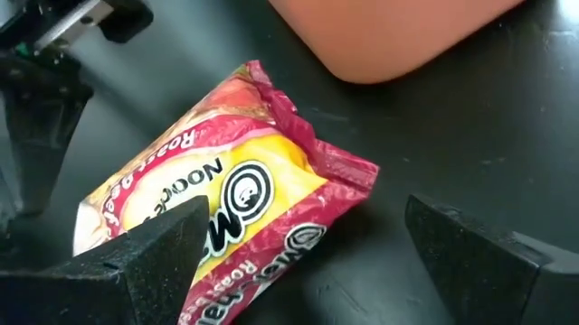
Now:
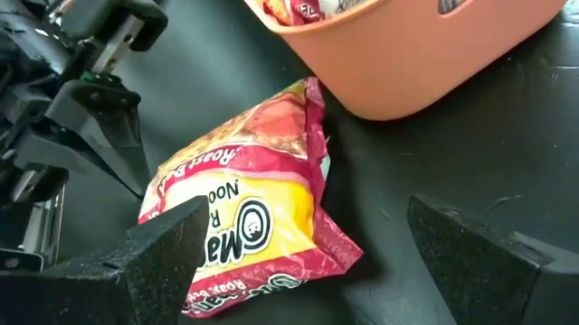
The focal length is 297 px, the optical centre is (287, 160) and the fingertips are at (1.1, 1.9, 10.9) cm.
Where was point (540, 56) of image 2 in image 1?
[532, 22]
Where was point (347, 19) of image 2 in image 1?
out of view
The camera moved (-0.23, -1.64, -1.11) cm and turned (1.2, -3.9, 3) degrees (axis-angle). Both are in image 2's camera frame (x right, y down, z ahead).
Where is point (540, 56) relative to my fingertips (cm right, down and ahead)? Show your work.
Same point in image 1: (532, 22)
Lens distortion: small
Without the rotation = (532, 22) rotated by (-1.2, 3.9, -3) degrees = (557, 8)
Shift in y = 8 - 56 = -48 px
Pixels from centre = 8 - 160 = -152 px
Depth = (focal length * move down - pixels from centre * move ahead) / shift = (297 * (-1.64) - (-152) * (-1.11)) / (-48) = (-487.08 - 168.72) / (-48) = -655.8 / (-48) = 13.7 cm
Right of the camera ~ 11.8 cm
Down from the camera ~ -4.9 cm
From the fingertips = (right, down, depth) - fingertips = (11.8, -4.9, 13.7) - (1.1, 1.9, 10.9) = (10.7, -6.8, 2.8) cm
Between the fingers? no
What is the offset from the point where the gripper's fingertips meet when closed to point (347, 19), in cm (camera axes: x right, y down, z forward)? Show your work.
Same point in image 1: out of view, so can't triangulate
Depth by eye ~ 9.8 cm
Right of the camera = (x - centre x) * depth / focal length = (347 - 287) * 9.8 / 297 = 2.0 cm
Down from the camera = (y - centre y) * depth / focal length = (19 - 160) * 9.8 / 297 = -4.7 cm
From the fingertips = (right, down, depth) - fingertips = (2.0, -4.7, 9.8) - (1.1, 1.9, 10.9) = (0.9, -6.6, -1.1) cm
Between the fingers? no
